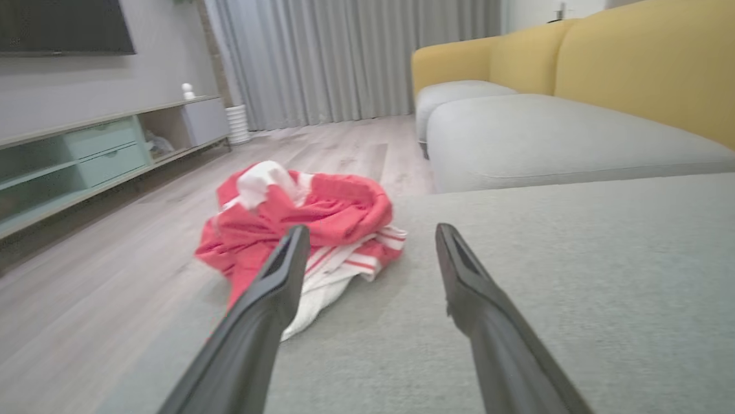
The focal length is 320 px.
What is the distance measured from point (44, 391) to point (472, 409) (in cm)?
100.2

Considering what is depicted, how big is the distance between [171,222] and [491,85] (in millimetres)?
1995

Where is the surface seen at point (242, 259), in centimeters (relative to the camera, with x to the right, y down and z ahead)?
(-11.4, 4.8, 29.0)

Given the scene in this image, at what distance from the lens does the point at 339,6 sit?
10.862ft

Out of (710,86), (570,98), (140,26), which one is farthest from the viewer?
(140,26)

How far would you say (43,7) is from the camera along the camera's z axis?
159.5cm

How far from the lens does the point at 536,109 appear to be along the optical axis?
3.250 ft

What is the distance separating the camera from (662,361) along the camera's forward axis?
182 millimetres

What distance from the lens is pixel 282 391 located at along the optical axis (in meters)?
0.210

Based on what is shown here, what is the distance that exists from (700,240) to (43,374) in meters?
1.255

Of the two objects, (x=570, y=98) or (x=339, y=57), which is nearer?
(x=570, y=98)

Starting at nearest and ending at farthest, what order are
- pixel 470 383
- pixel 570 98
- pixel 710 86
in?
1. pixel 470 383
2. pixel 710 86
3. pixel 570 98

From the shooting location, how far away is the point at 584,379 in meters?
0.182

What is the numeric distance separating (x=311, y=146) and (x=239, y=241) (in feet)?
8.189

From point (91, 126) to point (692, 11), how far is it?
2.441 meters

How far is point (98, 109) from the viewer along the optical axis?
78.91 inches

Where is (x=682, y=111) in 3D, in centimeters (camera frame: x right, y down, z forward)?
(80.3, -24.3, 75.9)

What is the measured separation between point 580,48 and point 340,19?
2.763m

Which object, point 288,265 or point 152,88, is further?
point 152,88

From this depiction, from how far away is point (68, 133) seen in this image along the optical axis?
1516mm

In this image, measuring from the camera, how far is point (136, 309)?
3.054ft

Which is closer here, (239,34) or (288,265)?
(288,265)

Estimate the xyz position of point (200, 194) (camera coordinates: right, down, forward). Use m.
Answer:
(-0.995, -0.077, 1.882)
